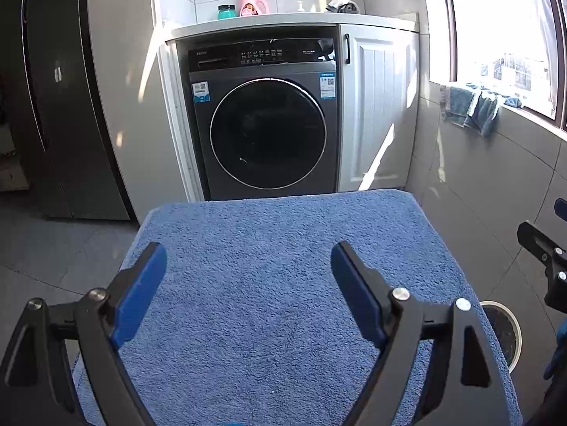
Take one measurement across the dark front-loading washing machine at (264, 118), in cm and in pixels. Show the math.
True span ≈ 59.2 cm
Opposite edges: (196, 122), (339, 114)
Apparent span = sqrt((339 - 196)^2 + (122 - 114)^2) = 143 px
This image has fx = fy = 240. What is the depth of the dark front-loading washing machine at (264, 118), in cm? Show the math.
Depth = focal length * true span / apparent span = 240 * 59.2 / 143 = 99.4 cm
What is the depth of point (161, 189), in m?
1.069
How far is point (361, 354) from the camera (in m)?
0.209
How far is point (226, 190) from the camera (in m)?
1.117
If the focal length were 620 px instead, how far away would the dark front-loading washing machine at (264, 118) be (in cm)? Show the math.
Depth = focal length * true span / apparent span = 620 * 59.2 / 143 = 256.7 cm
